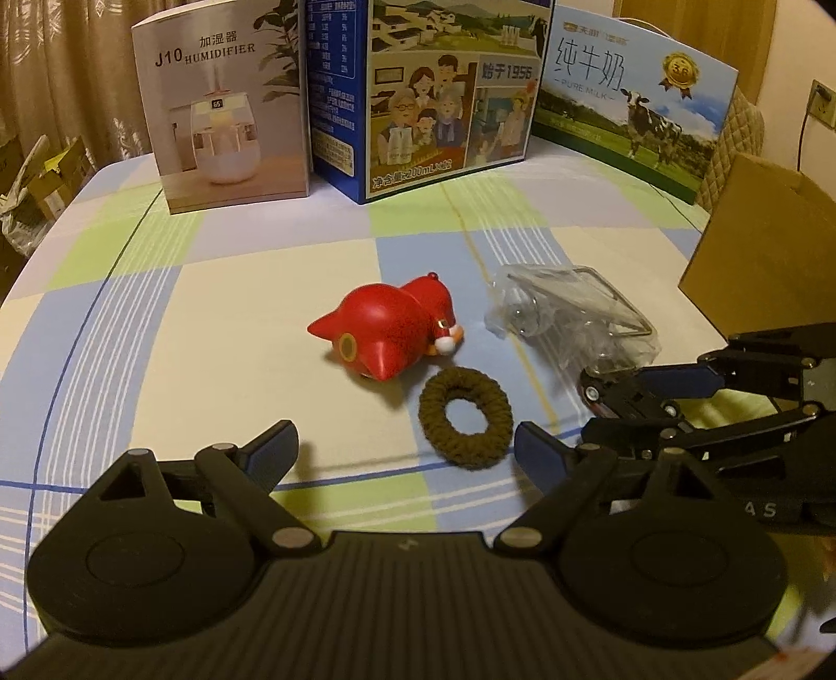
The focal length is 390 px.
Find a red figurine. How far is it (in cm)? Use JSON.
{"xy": [381, 327], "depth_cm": 16.8}
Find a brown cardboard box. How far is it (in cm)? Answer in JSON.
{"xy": [738, 265], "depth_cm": 20.2}
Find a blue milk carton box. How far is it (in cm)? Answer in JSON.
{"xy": [631, 98], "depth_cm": 35.7}
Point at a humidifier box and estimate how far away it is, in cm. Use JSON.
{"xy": [222, 90], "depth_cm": 22.6}
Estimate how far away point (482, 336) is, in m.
0.219
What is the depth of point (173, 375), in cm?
18.6
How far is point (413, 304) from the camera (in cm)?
18.1
